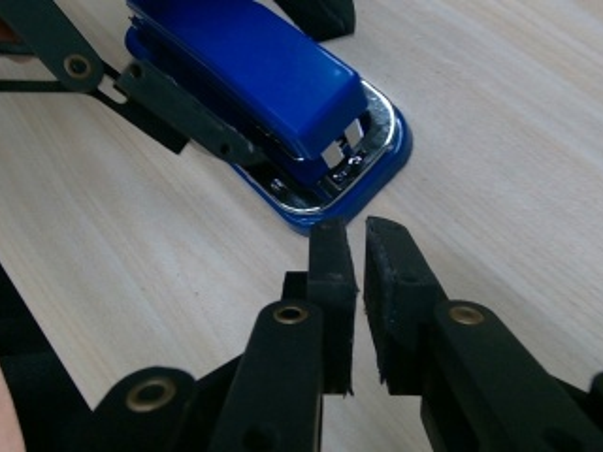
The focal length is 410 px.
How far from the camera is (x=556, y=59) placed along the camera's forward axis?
0.473 ft

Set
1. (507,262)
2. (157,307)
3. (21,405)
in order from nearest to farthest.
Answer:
(507,262) → (157,307) → (21,405)

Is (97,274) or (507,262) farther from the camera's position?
(97,274)

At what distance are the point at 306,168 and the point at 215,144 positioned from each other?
3.7 centimetres

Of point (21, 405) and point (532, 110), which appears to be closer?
point (532, 110)

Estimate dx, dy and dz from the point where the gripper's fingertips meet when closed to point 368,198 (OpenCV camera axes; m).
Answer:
(0.010, -0.016, 0.034)

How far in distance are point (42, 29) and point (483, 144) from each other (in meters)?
0.133

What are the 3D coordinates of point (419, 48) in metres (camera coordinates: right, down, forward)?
(0.047, -0.070, 0.159)

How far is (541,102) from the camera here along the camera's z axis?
14.2 cm

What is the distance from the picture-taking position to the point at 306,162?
13.8cm

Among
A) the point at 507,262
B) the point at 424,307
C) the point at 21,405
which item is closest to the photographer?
the point at 424,307

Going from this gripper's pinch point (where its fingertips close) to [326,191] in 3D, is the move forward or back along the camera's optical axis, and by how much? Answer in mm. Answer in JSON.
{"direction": "forward", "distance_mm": 28}

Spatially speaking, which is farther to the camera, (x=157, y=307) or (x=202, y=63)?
(x=157, y=307)

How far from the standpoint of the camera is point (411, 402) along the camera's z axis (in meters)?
0.130

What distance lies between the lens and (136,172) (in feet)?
0.590

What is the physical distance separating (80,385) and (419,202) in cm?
14.7

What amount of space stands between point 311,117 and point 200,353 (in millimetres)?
98

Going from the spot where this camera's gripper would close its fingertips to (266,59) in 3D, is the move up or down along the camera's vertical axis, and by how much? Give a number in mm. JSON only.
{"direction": "up", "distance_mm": 50}

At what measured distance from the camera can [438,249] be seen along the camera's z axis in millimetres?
139

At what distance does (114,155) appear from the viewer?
0.608ft

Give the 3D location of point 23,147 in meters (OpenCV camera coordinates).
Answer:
(-0.132, -0.037, 0.200)

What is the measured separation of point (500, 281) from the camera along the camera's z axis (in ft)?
0.430

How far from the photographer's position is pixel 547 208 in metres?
0.133

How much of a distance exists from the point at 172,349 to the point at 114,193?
0.239 ft

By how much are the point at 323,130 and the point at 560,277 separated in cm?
9.1

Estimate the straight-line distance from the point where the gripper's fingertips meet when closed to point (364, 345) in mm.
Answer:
43

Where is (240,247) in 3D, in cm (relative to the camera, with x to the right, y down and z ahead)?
(-2.3, 0.8, 15.8)
